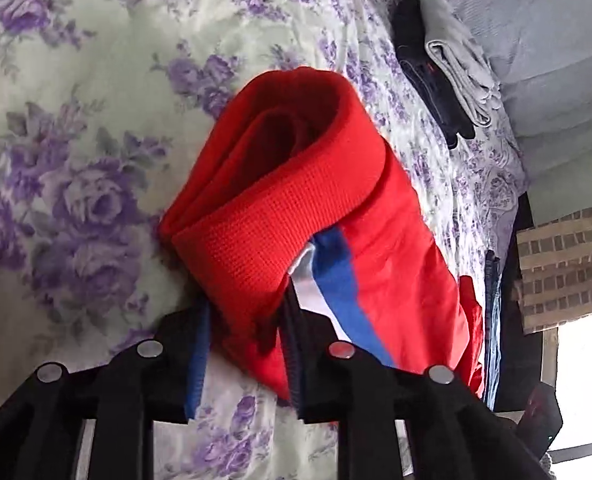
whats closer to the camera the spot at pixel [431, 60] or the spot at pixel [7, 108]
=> The spot at pixel [7, 108].
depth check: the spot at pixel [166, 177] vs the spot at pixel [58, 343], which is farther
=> The spot at pixel [166, 177].
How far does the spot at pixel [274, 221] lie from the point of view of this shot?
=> Approximately 0.101 m.
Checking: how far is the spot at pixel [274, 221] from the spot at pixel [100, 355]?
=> Approximately 0.069 m.
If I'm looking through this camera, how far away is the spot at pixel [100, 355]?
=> Approximately 0.083 m.
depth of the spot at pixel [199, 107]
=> Approximately 0.129 m.
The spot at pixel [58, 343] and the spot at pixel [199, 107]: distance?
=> Approximately 0.108 m.
